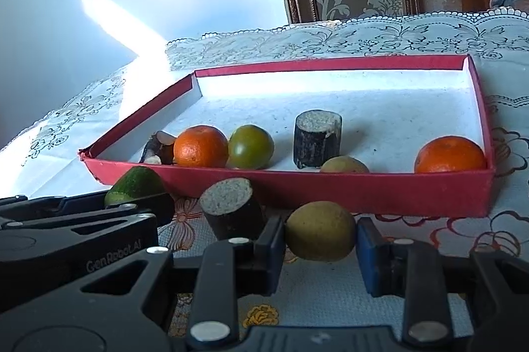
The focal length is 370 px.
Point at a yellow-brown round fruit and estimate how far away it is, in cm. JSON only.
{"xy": [320, 231], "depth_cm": 13.3}
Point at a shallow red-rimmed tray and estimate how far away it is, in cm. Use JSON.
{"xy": [395, 105], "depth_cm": 33.2}
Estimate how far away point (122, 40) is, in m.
0.856
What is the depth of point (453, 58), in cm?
33.3
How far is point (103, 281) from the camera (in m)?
0.068
